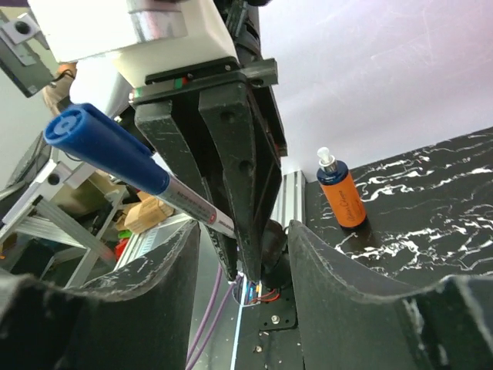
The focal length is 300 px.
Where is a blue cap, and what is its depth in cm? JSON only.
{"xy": [81, 131], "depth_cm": 7.6}
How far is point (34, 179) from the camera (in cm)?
49.6
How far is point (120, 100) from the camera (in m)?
0.350
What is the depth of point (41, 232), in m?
2.210
